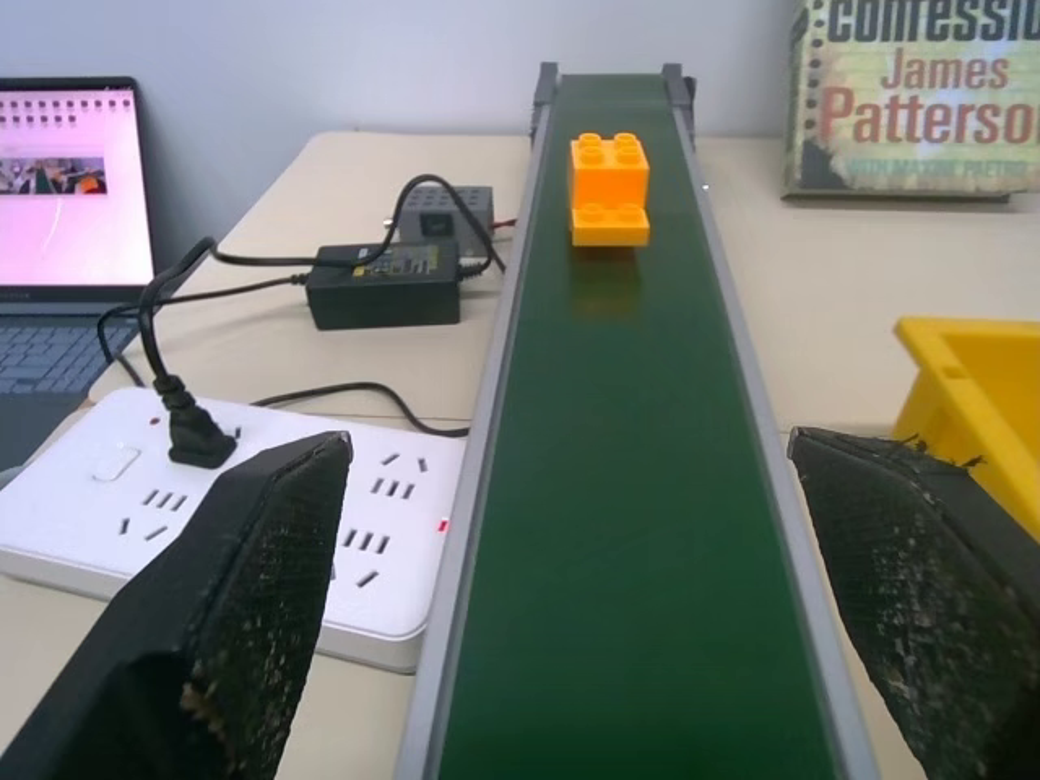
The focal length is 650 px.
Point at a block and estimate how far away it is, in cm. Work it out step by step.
Position in the image: (597, 226)
Opposite edges: (572, 225), (649, 225)
Span in pixels = 649 - 572 = 77 px
Physical span: about 3.4 cm
Depth = focal length * physical span / span in pixels = 650 * 3.4 / 77 = 28.7 cm
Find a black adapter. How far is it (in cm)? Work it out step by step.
Position in the image: (410, 288)
Opposite edges: (306, 288), (458, 282)
Span in pixels = sqrt((458 - 306)^2 + (288 - 282)^2) = 152 px
Physical span: about 8.7 cm
Depth = focal length * physical span / span in pixels = 650 * 8.7 / 152 = 37.2 cm
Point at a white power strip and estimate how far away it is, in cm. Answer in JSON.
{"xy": [103, 499], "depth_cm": 25.5}
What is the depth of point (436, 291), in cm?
37.2
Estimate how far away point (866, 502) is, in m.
0.080
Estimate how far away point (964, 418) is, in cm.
19.6
